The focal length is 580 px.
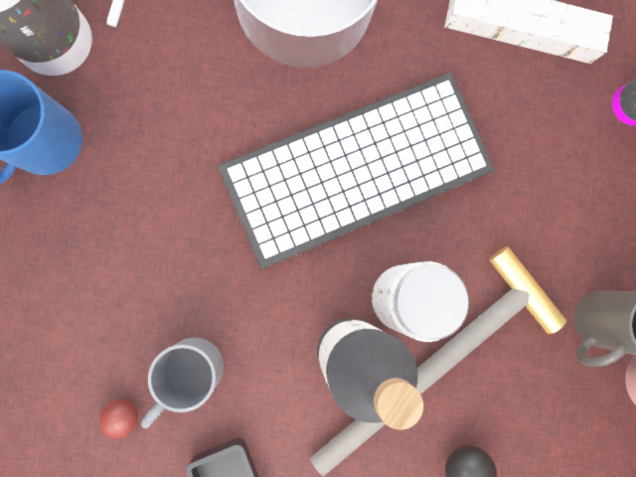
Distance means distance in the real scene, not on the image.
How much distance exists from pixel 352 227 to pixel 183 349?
0.24 meters

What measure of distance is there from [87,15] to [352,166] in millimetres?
356

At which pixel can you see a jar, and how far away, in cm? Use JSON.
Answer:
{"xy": [421, 300], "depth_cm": 54.7}

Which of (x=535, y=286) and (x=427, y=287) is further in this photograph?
(x=535, y=286)

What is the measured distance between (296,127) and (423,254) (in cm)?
21.4

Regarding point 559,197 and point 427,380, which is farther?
point 559,197

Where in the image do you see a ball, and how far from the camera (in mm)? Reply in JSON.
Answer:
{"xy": [118, 418], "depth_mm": 618}

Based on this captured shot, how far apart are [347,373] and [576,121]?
463 millimetres

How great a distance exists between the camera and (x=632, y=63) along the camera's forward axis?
28.40 inches

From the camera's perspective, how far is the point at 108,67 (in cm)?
68.4

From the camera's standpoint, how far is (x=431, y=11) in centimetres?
71.1

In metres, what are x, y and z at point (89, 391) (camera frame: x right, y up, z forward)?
(-0.254, -0.170, 0.656)

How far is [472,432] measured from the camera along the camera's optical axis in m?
0.68

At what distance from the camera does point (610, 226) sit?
704 mm

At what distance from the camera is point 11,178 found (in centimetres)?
66.8

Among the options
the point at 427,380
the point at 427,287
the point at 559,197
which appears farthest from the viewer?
the point at 559,197

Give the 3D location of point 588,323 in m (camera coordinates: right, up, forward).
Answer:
(0.311, -0.098, 0.658)

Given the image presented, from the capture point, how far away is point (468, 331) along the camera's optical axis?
26.10 inches

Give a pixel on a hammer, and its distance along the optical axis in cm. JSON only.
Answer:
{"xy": [458, 348], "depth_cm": 65.7}

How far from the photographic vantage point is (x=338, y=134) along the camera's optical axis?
26.61 inches
